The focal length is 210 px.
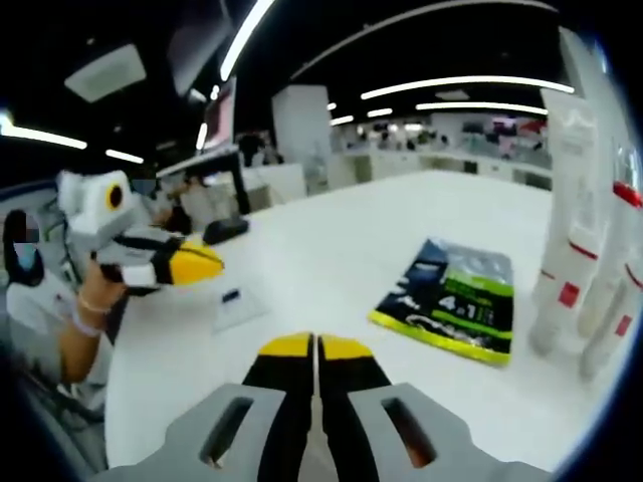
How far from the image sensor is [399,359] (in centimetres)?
12.3

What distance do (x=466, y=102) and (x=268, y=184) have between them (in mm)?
4768

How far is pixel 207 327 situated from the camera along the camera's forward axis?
0.172 meters

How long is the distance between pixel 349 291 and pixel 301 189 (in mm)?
1990

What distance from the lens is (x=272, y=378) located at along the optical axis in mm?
68

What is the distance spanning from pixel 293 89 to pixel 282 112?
583mm

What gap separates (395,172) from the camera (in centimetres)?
257.9

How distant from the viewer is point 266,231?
0.389 meters

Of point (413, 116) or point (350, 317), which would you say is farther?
point (413, 116)

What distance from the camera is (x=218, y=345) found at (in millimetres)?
152

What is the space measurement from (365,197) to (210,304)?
434 millimetres

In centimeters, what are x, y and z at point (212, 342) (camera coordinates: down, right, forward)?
(9.1, -9.3, 15.5)

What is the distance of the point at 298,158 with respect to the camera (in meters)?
4.148

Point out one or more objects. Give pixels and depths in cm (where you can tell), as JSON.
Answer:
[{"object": "tube", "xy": [569, 221]}, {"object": "small pale card", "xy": [239, 304], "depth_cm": 20.3}]

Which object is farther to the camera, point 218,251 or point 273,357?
point 218,251

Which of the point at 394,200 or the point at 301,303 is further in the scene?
the point at 394,200

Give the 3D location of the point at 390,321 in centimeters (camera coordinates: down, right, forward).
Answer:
(6.7, 5.8, 15.7)

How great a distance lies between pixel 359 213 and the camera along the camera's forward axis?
41.2 centimetres
